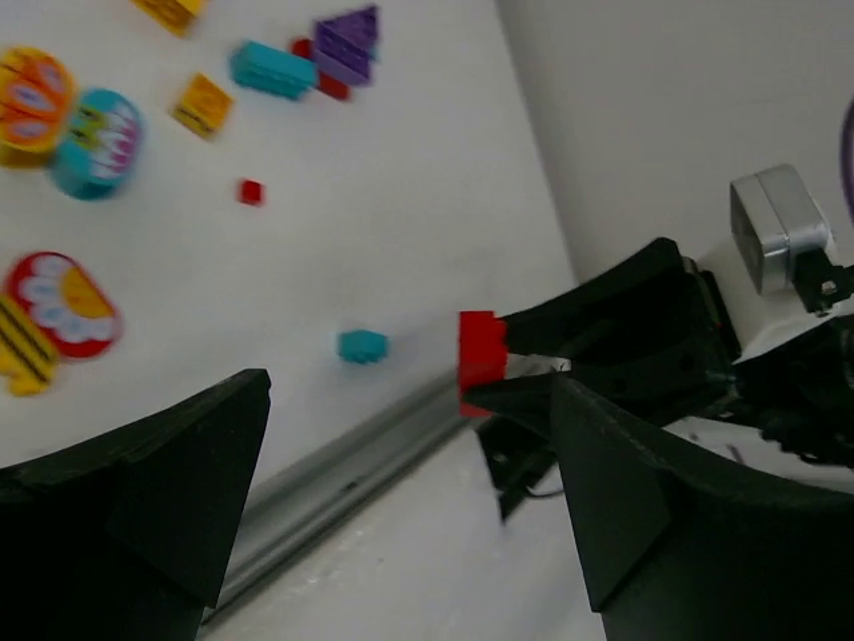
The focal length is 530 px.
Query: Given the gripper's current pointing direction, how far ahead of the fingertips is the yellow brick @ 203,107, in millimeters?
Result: 273
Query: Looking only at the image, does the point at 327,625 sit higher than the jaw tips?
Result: no
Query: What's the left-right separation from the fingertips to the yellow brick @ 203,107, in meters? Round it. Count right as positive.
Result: -0.16
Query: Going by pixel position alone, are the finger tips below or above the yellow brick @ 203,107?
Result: below
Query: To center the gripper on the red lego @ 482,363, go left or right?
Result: right
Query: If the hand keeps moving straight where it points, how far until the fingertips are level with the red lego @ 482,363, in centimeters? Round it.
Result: 8
